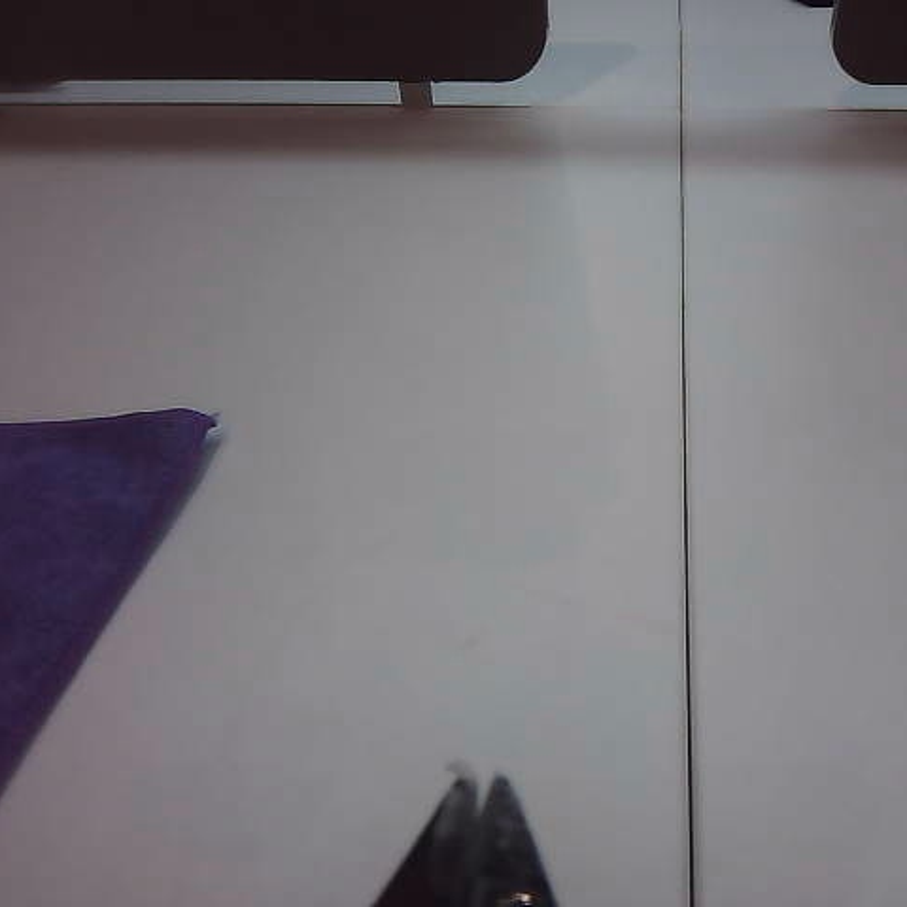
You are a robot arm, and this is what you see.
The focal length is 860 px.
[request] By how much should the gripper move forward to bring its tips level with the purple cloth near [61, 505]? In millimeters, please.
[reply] 181
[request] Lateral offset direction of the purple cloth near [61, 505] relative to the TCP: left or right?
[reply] left
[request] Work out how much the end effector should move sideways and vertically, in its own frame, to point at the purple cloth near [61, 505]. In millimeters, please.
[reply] left by 171, then down by 92
